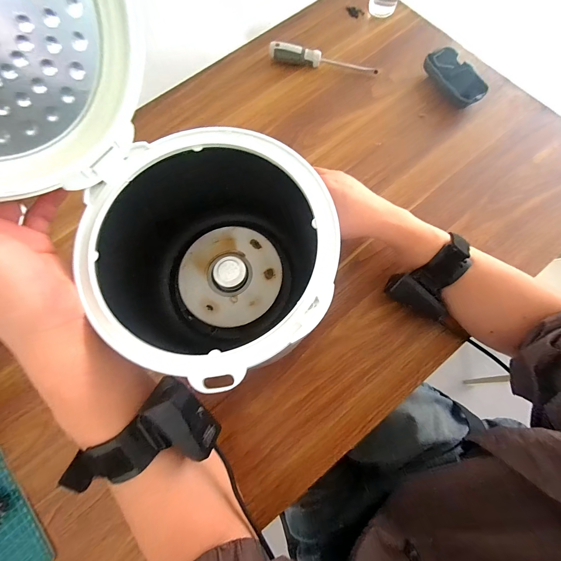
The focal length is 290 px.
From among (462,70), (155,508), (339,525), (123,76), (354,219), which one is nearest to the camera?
(123,76)

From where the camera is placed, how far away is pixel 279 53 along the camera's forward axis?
486 mm

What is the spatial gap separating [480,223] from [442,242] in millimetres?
134

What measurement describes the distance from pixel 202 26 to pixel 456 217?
0.520 meters

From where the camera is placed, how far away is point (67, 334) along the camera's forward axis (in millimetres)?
192

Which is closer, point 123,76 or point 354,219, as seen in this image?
point 123,76

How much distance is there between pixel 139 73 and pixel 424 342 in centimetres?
40.1

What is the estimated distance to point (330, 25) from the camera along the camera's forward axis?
1.747 ft

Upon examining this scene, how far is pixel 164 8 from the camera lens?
0.457 m

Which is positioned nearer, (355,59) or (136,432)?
(136,432)

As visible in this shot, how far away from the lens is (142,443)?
222 mm

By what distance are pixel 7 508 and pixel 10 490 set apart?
17 mm

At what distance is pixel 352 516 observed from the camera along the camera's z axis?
0.403m

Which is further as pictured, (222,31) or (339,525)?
(222,31)

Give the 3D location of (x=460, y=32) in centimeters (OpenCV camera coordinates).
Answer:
(96.5, -133.0, 153.8)

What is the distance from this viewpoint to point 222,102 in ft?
1.537

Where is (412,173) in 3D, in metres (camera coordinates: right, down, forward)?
(0.203, -0.164, 0.441)

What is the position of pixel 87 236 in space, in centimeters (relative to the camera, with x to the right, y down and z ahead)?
(-15.2, -3.5, 22.6)

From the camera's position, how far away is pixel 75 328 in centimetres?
19.9

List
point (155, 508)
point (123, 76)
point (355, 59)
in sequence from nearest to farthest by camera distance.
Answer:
1. point (123, 76)
2. point (155, 508)
3. point (355, 59)

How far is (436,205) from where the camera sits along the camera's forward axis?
0.422 metres

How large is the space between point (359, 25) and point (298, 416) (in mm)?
682

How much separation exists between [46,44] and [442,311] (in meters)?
0.430
